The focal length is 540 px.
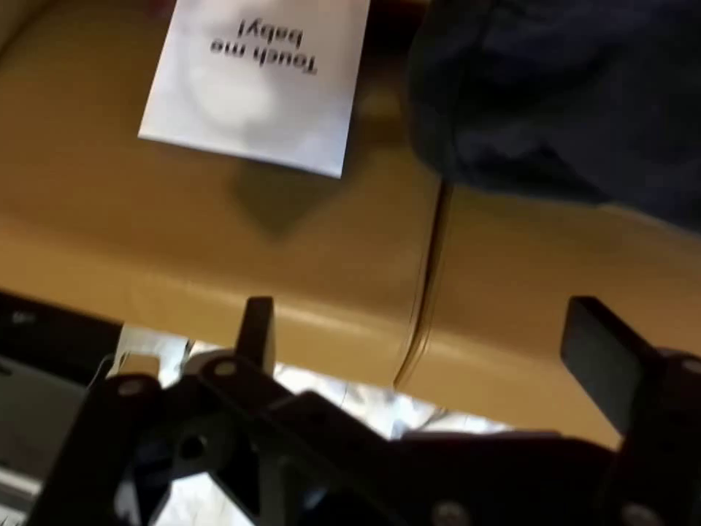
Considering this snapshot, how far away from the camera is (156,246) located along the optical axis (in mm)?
580

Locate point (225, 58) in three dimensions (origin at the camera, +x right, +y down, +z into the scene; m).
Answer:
(-0.145, -0.238, 0.617)

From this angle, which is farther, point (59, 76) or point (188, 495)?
point (188, 495)

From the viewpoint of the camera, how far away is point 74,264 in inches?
23.33

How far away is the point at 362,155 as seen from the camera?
64.0 cm

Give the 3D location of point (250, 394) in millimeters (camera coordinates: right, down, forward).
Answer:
(-20, 26, 106)

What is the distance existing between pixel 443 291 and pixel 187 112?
0.350m

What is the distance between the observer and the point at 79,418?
9.6 cm

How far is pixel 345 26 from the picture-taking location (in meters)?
0.648

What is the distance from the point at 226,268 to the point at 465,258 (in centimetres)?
26.9

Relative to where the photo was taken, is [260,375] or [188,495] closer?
[260,375]

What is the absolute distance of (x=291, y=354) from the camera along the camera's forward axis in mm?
651

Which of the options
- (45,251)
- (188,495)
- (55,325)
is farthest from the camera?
(55,325)

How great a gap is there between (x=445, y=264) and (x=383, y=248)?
72mm

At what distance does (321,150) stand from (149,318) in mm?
293

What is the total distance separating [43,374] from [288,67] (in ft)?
7.294

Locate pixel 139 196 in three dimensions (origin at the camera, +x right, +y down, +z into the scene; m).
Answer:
(-0.238, -0.075, 0.592)

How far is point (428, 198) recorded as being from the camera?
0.640 metres

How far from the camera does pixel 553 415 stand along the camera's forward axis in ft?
2.117

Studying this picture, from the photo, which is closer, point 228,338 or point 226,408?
point 226,408

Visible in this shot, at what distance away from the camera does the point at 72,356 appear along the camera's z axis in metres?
2.361

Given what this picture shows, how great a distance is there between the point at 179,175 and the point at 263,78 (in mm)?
148

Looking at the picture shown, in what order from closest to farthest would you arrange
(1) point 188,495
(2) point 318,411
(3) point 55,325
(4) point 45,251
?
(2) point 318,411, (4) point 45,251, (1) point 188,495, (3) point 55,325
